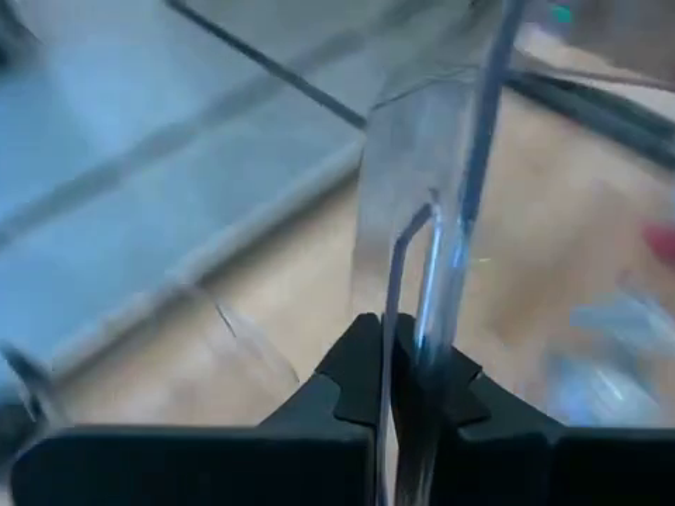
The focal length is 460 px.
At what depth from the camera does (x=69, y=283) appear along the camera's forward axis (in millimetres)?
1544

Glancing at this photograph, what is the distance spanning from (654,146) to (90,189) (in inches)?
72.42

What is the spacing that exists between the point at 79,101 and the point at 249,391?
2.181 m

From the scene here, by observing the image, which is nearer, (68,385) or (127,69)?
(68,385)

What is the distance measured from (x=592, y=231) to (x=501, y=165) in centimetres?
15.2

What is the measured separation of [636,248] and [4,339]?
167.9cm

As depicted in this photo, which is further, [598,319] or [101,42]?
[101,42]

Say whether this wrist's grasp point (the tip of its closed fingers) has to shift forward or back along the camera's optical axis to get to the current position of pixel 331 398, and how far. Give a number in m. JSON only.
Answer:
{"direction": "back", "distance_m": 0.044}

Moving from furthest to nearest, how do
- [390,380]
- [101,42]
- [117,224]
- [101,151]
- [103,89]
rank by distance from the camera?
[101,42]
[103,89]
[101,151]
[117,224]
[390,380]

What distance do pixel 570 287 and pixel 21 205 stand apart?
193.5 centimetres

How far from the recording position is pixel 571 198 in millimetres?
599

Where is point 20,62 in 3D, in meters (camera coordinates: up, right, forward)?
(0.966, -1.608, 2.331)

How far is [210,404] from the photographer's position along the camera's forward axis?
44.5 cm

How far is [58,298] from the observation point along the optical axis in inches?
59.51

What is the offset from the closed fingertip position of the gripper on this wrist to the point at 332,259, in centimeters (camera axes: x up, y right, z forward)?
(1.2, -1.8, 43.6)

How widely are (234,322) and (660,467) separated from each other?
0.486m

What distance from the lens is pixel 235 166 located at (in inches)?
73.44

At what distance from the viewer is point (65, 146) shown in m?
1.947

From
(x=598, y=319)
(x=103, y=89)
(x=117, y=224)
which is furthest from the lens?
(x=103, y=89)

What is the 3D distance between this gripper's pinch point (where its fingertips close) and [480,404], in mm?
47

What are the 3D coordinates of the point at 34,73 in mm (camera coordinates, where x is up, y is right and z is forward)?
(887, -1499, 2272)

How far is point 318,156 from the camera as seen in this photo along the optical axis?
1.896 m

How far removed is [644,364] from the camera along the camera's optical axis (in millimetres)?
461

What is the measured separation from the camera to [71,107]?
2110 mm

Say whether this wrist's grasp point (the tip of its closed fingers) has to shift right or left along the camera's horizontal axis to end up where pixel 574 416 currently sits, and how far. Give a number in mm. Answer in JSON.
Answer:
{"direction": "right", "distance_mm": 217}

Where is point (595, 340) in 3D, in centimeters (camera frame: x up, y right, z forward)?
(-9.4, 27.6, 47.8)
